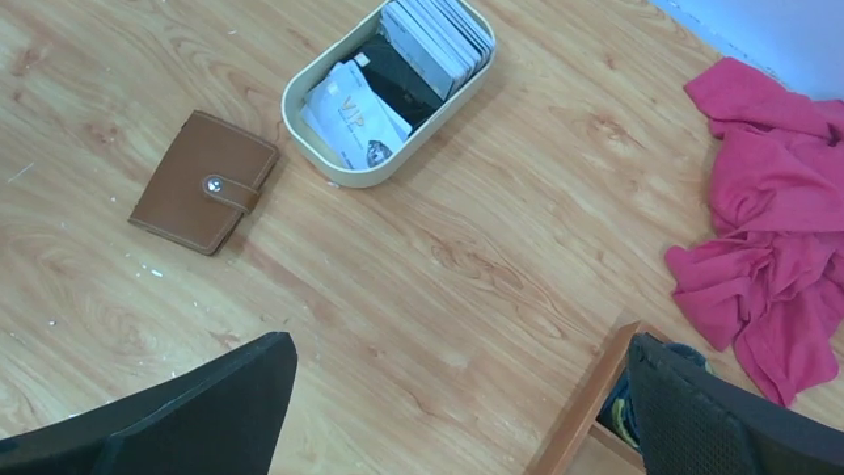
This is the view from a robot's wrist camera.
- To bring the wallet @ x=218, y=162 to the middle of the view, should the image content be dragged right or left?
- Right
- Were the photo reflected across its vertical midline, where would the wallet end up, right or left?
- Right
